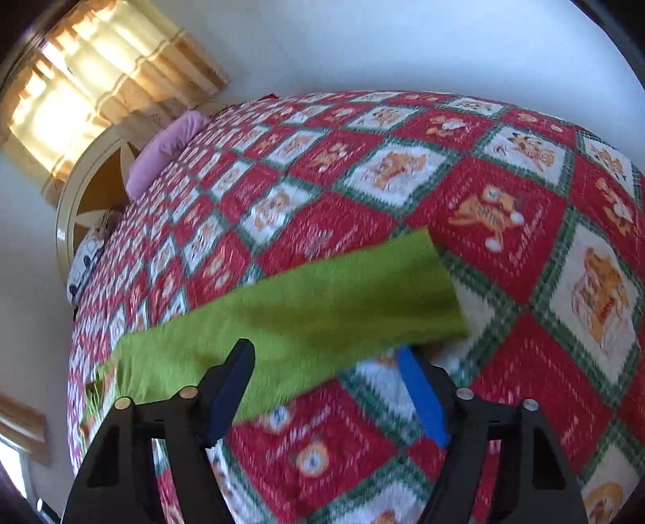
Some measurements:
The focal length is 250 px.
Question: What is the distance between the camera and the surface at (298,454)?
Answer: about 11.9 centimeters

Question: What is the true 3D distance from the surface at (472,106) to the surface at (298,454)?
Answer: about 40.2 centimeters

Question: From this vantage point, how far off is the surface at (382,244)?
Answer: about 15.5 centimeters

Question: From the camera, how far is the surface at (316,411)?
Answer: about 12.9 centimeters

Question: Is distance camera to the surface at (325,183) smaller than 11 centimeters? (yes/no)
Answer: no

